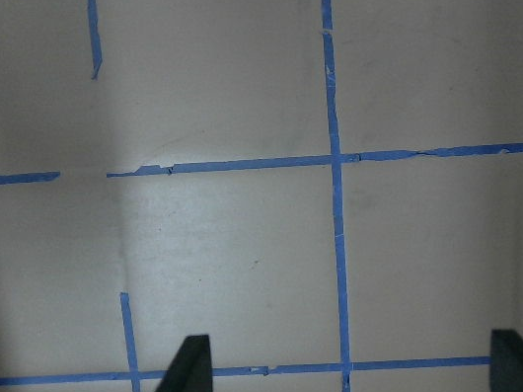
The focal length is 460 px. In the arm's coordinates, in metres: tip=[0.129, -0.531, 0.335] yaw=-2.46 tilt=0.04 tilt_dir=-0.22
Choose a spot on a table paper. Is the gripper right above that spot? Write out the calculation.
Table paper: at (224, 255)
Where the gripper would land: (334, 205)
Error right in the image ≈ -0.123 m
Error up in the image ≈ -0.055 m
Image right, in the arm's axes = (cos(yaw), sin(yaw)) = (cos(-2.46), sin(-2.46)) = (-0.777, -0.630)
Image up, in the arm's axes = (-sin(yaw), cos(yaw)) = (0.630, -0.777)
Move = error right × image right + error up × image up = -0.123 × (-0.777, -0.630) + (-0.055) × (0.630, -0.777) = (0.061, 0.120) m
Target = tip + move = (0.129, -0.531) + (0.061, 0.120) = (0.190, -0.411) m
Length of the move = √(0.061² + 0.120²) = 0.135 m
Lined up (within 0.02 m)? 0.135 ≥ 0.02, so no
